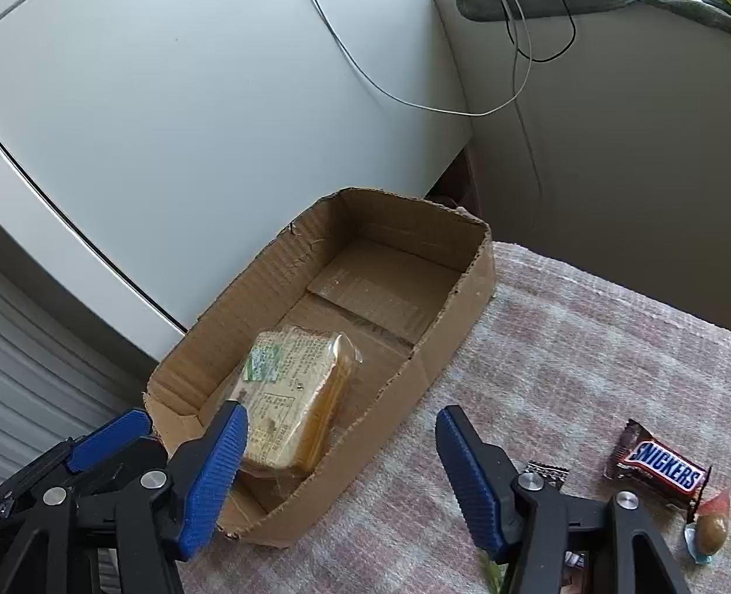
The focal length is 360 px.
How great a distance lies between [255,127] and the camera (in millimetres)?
319

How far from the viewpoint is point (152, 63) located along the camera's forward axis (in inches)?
8.49

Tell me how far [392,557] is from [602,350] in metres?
0.196

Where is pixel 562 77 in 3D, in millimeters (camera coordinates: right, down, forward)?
(321, -352, 431)

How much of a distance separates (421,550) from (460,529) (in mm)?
27

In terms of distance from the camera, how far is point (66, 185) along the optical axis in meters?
0.196

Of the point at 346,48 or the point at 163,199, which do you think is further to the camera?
the point at 346,48

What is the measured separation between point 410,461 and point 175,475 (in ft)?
0.572

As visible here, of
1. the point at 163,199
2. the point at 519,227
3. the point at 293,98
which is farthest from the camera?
the point at 519,227

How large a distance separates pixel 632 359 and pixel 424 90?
1.596 ft

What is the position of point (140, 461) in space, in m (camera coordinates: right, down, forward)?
(-0.093, 0.068, 0.116)

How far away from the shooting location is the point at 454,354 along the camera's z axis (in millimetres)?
254

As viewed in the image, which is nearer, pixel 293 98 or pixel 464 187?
pixel 293 98

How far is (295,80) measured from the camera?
1.090 feet

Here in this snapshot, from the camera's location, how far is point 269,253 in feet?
1.009

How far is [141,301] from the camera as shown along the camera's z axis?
0.274 meters

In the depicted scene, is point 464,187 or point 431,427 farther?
point 464,187

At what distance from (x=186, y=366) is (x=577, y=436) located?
30.3 cm

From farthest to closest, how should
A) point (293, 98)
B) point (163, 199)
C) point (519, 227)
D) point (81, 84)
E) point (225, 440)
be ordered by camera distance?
point (519, 227) → point (293, 98) → point (163, 199) → point (81, 84) → point (225, 440)

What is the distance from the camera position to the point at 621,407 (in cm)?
18.3

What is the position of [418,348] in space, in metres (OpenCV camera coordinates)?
(0.029, 0.028, 0.193)

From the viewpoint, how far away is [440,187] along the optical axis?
0.744 meters

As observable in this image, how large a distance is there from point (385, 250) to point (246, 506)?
24.8cm
